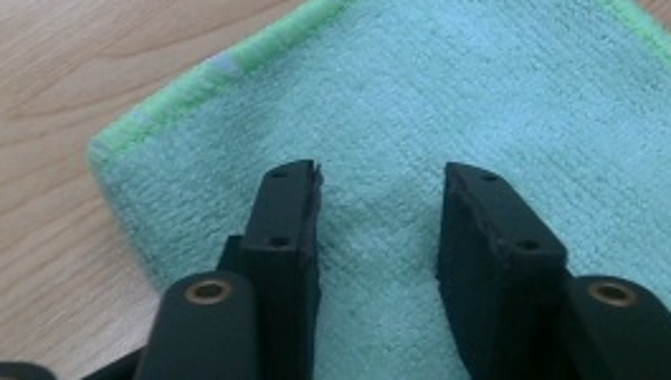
**Question:** Quick one: depth of point (429, 274)?
**Answer:** 4.0 inches

**Question:** Locate the green cloth with one point. Not visible? Then just say unknown.
**Answer:** (515, 105)

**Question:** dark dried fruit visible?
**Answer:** no

